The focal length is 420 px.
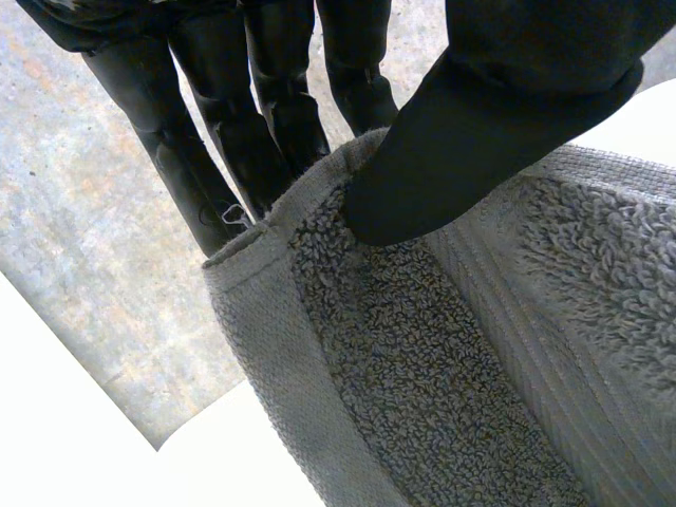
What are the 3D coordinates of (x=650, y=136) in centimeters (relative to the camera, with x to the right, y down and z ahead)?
(51.3, -19.9, 67.7)

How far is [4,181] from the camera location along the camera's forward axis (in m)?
0.618

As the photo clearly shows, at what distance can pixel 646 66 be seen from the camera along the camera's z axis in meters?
0.894

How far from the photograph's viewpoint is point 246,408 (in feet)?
2.089

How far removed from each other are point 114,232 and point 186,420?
13.45 inches

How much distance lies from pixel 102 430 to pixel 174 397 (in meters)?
0.126

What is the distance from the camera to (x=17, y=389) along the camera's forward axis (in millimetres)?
505

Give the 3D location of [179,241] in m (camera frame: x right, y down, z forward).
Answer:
(-0.266, -0.026, 0.688)

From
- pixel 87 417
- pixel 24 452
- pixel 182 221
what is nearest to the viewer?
pixel 24 452

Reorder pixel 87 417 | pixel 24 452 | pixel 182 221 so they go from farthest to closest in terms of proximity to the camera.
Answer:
pixel 182 221, pixel 87 417, pixel 24 452

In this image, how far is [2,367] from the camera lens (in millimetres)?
506

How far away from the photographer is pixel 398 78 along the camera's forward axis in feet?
2.487

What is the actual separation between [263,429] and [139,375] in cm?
26.1

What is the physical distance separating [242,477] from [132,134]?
53.3cm

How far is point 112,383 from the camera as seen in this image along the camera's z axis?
681mm

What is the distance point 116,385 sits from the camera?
68.4cm

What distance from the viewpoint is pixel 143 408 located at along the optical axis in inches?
27.45

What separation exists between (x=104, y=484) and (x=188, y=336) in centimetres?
24.1

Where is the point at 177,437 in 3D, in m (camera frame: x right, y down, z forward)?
(-0.265, 0.298, 0.678)

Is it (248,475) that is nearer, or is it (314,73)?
(248,475)

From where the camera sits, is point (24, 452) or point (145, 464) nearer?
point (24, 452)

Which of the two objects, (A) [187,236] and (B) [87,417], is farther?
(A) [187,236]

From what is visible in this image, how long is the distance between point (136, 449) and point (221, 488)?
0.737 feet
